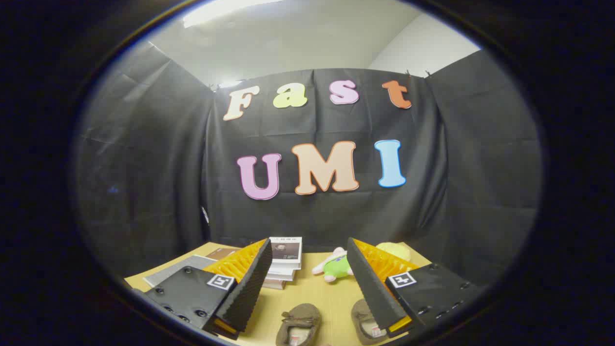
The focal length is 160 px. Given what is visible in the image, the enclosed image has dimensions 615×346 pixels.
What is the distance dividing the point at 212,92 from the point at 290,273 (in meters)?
1.644

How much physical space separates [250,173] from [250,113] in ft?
1.674

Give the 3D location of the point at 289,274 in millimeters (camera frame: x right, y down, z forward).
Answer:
(-65, 386, 431)

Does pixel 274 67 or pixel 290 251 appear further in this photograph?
pixel 274 67

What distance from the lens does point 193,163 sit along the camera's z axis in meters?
0.913

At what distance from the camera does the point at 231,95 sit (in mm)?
1116

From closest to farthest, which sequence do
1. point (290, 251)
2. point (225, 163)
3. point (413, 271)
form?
point (413, 271), point (290, 251), point (225, 163)

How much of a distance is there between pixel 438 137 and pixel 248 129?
134.0 cm

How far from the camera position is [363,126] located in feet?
3.027

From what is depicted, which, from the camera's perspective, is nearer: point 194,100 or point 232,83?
point 194,100

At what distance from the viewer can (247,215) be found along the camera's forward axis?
969mm

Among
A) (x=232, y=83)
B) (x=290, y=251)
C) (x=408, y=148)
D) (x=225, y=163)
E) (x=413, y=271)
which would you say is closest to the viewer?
(x=413, y=271)

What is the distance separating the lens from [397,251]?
485mm

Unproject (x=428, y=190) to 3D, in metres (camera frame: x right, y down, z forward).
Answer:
(0.757, 0.116, 0.794)

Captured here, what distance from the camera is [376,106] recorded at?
92.3 centimetres

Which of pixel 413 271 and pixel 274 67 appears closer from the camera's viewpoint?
pixel 413 271

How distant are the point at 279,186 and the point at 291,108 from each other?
1.985ft

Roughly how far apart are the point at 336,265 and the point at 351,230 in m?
0.433

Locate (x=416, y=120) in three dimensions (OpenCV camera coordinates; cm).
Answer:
(74.5, -43.1, 86.3)

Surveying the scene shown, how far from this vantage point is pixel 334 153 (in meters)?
0.930

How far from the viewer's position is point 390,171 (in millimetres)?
866

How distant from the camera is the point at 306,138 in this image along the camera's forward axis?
38.08 inches

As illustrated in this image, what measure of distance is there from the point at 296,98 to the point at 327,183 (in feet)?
2.326
